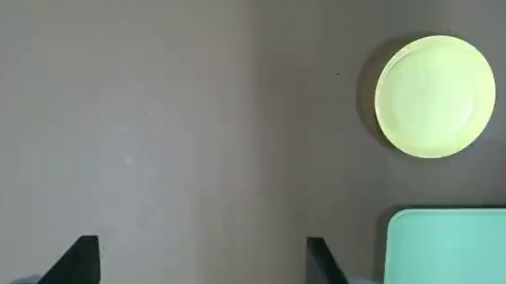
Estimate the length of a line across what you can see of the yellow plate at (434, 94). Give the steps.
True size ≈ 18.8 cm
Opposite edges: (434, 35), (434, 158)
Size in pixels = 158 − 35 = 123 px
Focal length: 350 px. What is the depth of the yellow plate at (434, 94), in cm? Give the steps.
Distance = focal length × true size ÷ size in pixels = 350 × 18.8 ÷ 123 = 53.5 cm
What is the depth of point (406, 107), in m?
0.544
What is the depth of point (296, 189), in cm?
56.0
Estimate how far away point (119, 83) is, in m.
0.534
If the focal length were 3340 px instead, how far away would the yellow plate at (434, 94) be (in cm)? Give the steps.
Distance = focal length × true size ÷ size in pixels = 3340 × 18.8 ÷ 123 = 510.5 cm
